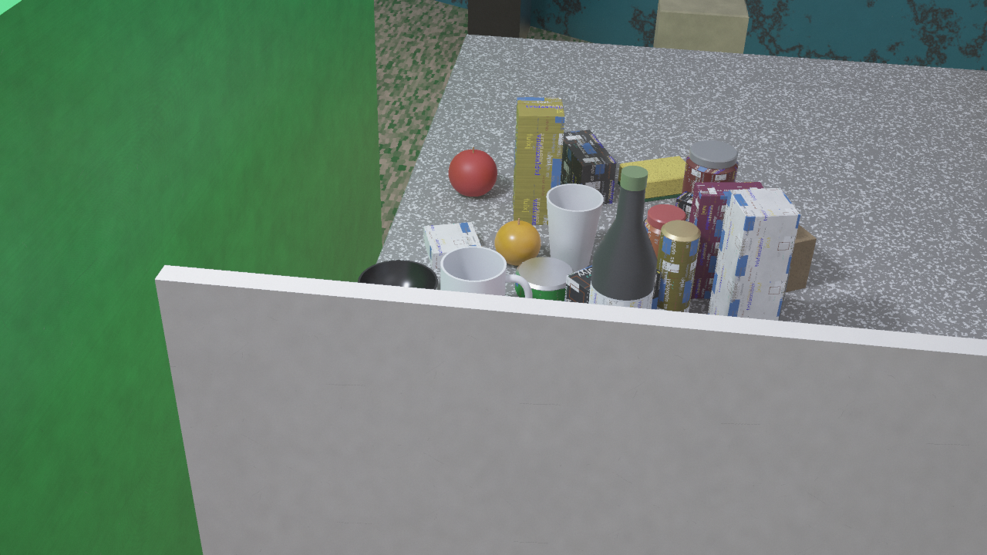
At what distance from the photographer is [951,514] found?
2.755ft

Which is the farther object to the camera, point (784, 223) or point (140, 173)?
point (784, 223)

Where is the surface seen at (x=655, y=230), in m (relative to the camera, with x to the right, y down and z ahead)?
(0.231, -0.068, 1.537)

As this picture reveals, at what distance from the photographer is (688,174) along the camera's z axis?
1.652 meters

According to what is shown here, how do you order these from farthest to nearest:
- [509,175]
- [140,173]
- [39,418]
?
[509,175], [140,173], [39,418]

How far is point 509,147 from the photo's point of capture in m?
1.927

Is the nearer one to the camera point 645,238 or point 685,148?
point 645,238

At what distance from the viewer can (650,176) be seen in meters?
1.769

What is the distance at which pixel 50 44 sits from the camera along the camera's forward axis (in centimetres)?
101.4

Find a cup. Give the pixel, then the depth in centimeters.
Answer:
(573,224), 153.7 centimeters

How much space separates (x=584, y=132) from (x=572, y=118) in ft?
0.760

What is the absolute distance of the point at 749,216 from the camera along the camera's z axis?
131.5 cm

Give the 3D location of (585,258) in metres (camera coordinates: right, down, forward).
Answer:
(0.136, -0.028, 1.586)

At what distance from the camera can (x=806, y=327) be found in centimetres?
77.8

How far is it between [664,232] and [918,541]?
647mm

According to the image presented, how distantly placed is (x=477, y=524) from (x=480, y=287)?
516mm

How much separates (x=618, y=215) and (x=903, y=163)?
904mm

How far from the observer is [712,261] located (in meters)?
1.506
